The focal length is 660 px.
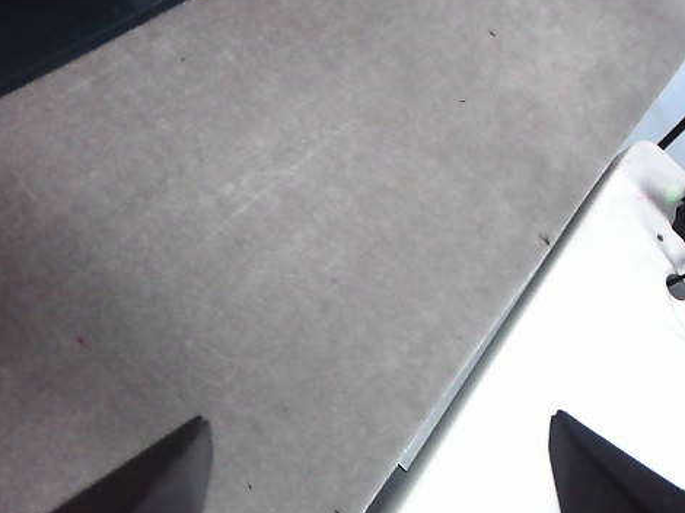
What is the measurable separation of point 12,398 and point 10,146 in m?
0.115

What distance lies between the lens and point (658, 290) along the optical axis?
446 mm

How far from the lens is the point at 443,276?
1.247 feet

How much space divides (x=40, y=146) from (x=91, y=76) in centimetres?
4.8

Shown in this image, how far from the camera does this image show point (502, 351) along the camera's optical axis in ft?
1.238

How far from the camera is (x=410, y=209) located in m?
0.389

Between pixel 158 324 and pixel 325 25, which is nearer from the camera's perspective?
pixel 158 324

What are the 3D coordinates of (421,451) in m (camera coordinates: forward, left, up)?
(0.336, -0.041, -0.100)

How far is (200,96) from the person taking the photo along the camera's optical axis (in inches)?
14.26

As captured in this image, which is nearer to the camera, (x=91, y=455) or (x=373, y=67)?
(x=91, y=455)

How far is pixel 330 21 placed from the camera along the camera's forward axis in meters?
0.420

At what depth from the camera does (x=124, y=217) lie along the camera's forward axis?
321 mm

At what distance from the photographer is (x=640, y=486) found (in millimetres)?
88

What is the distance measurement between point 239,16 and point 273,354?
0.201 meters

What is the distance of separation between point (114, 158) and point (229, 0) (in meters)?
0.128

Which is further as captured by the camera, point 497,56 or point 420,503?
point 497,56

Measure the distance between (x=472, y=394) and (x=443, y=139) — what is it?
0.163 m

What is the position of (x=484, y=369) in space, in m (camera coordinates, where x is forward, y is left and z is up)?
(0.369, -0.080, -0.064)

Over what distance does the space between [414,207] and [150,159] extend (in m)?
0.148

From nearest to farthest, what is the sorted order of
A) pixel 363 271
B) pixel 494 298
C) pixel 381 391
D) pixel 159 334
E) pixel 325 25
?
pixel 159 334
pixel 381 391
pixel 363 271
pixel 494 298
pixel 325 25

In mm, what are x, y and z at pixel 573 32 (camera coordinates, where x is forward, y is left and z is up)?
(517, -182, 176)

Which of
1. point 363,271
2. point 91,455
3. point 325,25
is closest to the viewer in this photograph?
point 91,455

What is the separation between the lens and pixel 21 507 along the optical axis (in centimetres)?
26.1
